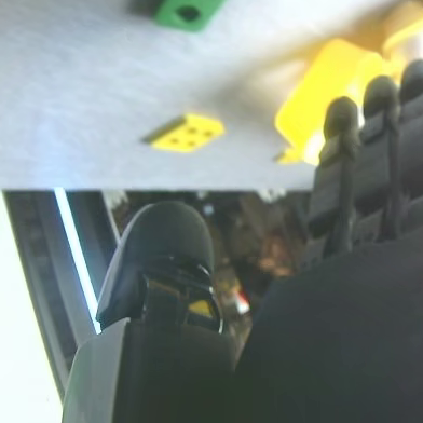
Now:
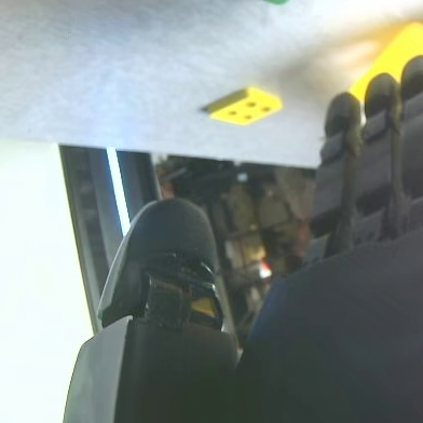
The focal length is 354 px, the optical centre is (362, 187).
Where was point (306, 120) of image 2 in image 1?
[253, 142]
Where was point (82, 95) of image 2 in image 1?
[16, 137]
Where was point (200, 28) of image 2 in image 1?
[124, 61]
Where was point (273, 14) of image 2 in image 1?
[194, 42]
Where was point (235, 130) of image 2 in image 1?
[181, 158]
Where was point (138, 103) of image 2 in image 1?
[75, 139]
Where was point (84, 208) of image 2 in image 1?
[35, 256]
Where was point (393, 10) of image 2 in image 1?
[311, 29]
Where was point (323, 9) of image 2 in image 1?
[242, 33]
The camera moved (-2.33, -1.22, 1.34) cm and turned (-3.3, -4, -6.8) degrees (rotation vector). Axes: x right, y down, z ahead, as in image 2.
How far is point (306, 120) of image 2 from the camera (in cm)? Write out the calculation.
Same point in image 1: (253, 142)
Lens distortion: small
Corrected for the turn = (253, 142) rotated by (3.3, 4, 6.8) degrees = (286, 111)
Shift in x = 286 - 306 = -20 px
Pixels from centre = 286 - 362 = -76 px
Depth = (focal length * move right - pixels from centre * move ahead) / shift = (354 * (-2.33) - (-76) * 1.34) / (-20) = (-824.82 - (-101.84)) / (-20) = -722.98 / (-20) = 36.1 cm
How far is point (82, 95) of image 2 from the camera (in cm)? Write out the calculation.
Same point in image 1: (16, 137)
Lens distortion: too large to triangulate
Depth by eye: about 21.4 cm
